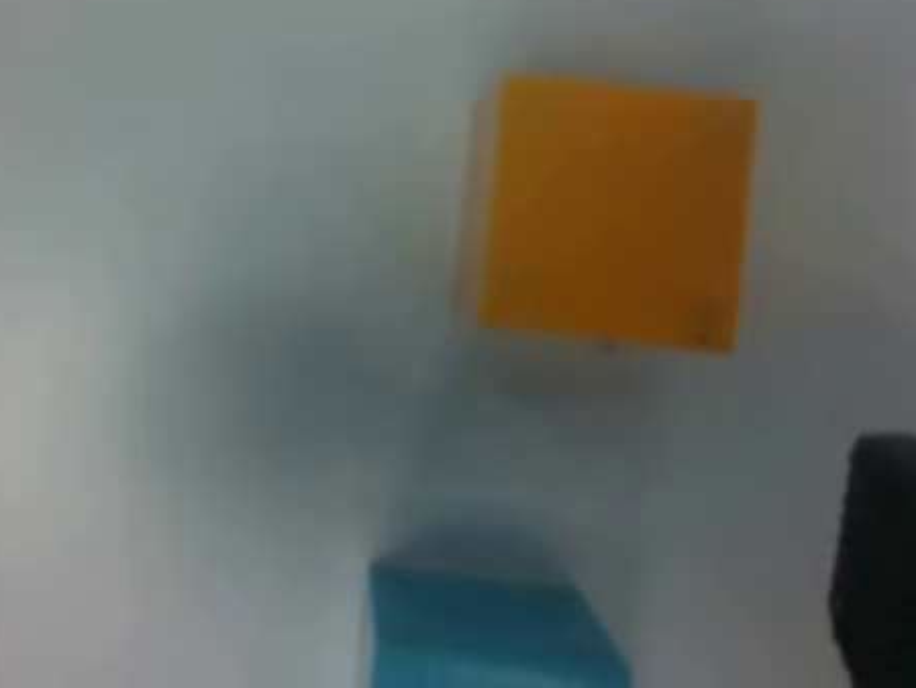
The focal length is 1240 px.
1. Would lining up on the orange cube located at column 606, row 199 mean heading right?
yes
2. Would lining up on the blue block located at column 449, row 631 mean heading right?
yes
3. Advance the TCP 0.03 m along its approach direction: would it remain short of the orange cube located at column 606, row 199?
yes
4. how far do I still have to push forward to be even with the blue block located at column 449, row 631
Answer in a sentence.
Ignoring sideways offset, the blue block located at column 449, row 631 is ahead of the fingertips along the gripper's pointing direction by 0.053 m.
